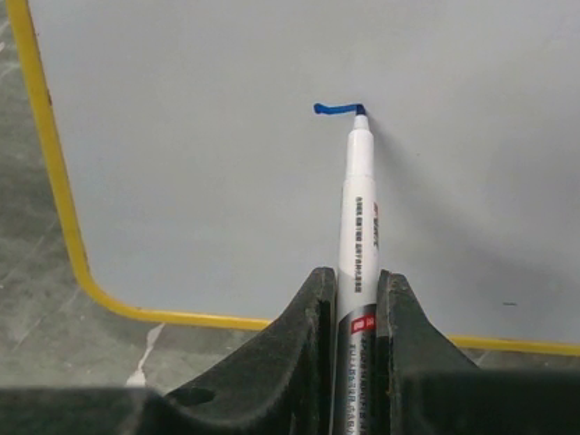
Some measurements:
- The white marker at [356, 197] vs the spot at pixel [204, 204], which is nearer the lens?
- The white marker at [356, 197] is nearer.
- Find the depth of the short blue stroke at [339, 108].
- Somewhere near 19.4 cm.
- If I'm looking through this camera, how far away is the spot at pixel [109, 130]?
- It's about 21.0 cm away.
